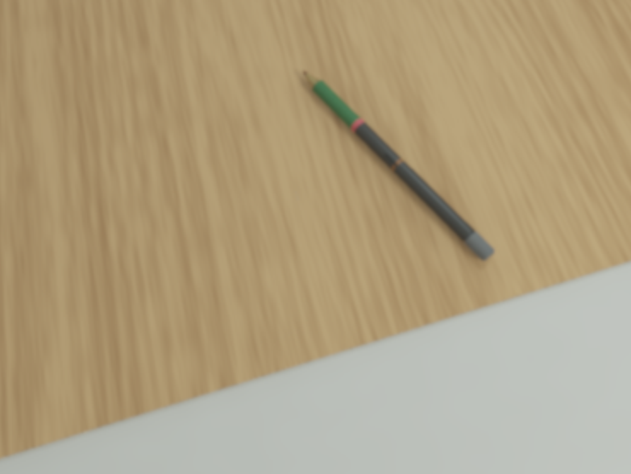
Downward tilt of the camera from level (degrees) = 72
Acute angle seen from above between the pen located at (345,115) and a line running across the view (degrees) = 50
